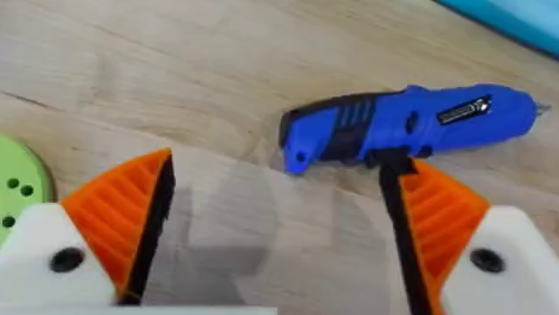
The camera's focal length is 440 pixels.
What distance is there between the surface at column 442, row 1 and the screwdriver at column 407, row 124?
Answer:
15.8 centimetres.
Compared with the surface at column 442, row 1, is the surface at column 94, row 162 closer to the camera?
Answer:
Yes.
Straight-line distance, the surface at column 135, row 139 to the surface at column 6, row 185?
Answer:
7.9 centimetres.
